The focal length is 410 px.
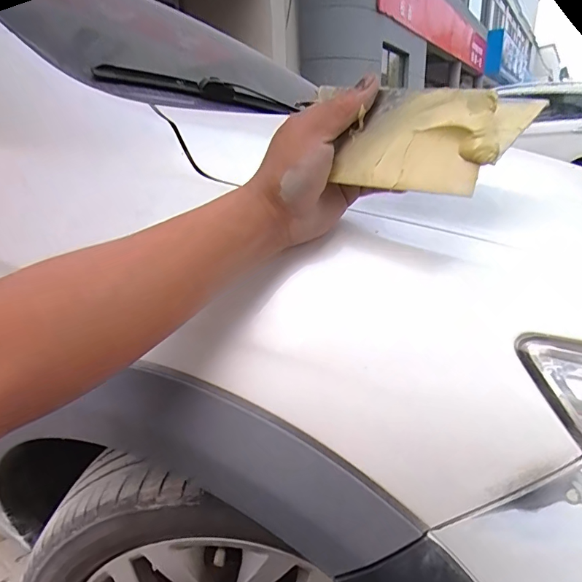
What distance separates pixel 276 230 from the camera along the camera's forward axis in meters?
0.333

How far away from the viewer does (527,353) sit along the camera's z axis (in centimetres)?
32.7

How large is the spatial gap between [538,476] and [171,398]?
0.321 m

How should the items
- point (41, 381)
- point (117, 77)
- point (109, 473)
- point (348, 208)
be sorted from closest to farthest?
point (41, 381) < point (348, 208) < point (109, 473) < point (117, 77)

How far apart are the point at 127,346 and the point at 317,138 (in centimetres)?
20.4

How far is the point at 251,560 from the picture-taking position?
0.512 meters

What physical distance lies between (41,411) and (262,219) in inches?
8.28

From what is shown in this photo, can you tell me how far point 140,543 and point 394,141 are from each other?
53.7 centimetres

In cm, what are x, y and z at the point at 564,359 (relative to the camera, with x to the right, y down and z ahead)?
(21.3, 5.3, 32.3)

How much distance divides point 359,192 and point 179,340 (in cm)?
23.3

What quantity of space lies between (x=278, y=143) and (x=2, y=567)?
125.8 centimetres

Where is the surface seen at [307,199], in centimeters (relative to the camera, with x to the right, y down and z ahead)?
(1.3, -7.2, 32.5)

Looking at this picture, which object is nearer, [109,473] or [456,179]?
[456,179]

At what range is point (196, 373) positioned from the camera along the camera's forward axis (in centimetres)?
40.8

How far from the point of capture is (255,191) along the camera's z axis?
1.082ft

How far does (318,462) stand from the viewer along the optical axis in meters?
0.352

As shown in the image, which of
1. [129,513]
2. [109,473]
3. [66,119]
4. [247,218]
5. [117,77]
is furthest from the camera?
[66,119]

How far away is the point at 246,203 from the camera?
0.326 meters

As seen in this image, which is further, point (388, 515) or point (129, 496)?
point (129, 496)

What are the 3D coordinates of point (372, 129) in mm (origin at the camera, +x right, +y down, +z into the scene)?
(62, -124, 320)

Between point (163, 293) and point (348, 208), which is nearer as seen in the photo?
point (163, 293)

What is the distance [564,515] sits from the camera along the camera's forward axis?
0.317 metres

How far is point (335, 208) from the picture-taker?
370 mm
